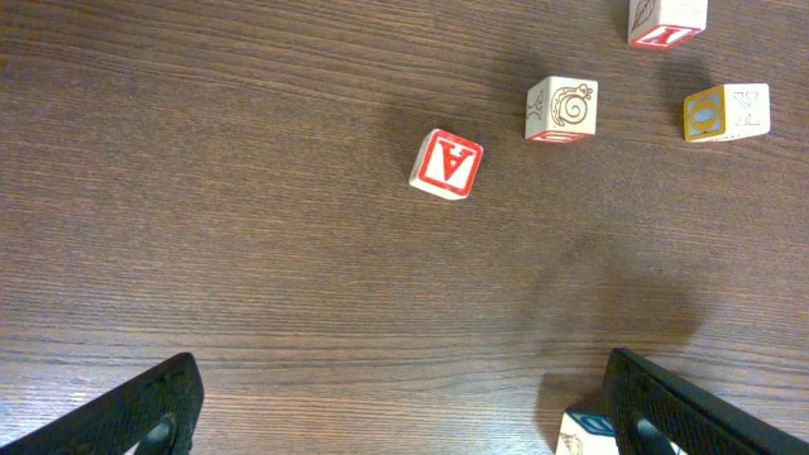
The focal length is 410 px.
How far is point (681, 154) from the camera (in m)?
0.278
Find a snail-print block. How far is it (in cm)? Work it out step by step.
Location: (563, 99)
Edges: (527, 108), (596, 111)
Apparent size = sqrt((596 - 527)**2 + (111 - 108)**2) = 69 px
Real size ~ 3.8 cm
Distance from the camera = focal length * real size / apparent size = 410 * 3.8 / 69 = 22.6 cm
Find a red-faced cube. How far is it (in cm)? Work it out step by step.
Location: (448, 162)
Edges: (419, 155), (475, 176)
Apparent size = sqrt((475 - 419)**2 + (176 - 155)**2) = 60 px
Real size ~ 3.2 cm
Distance from the camera = focal length * real size / apparent size = 410 * 3.2 / 60 = 21.9 cm
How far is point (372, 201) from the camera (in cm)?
24.9
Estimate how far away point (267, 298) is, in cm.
24.1
